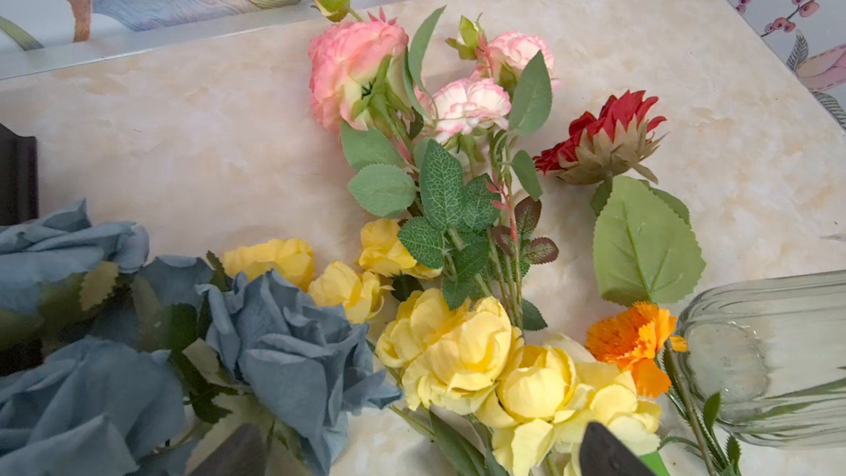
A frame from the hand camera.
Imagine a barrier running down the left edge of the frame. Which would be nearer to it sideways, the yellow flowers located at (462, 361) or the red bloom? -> the yellow flowers
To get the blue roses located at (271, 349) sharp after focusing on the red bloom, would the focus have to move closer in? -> yes
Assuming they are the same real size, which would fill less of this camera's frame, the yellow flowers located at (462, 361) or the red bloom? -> the red bloom
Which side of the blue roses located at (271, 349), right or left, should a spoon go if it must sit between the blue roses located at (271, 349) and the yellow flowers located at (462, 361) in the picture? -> right
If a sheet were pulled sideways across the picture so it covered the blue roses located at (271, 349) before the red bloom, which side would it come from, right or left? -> left
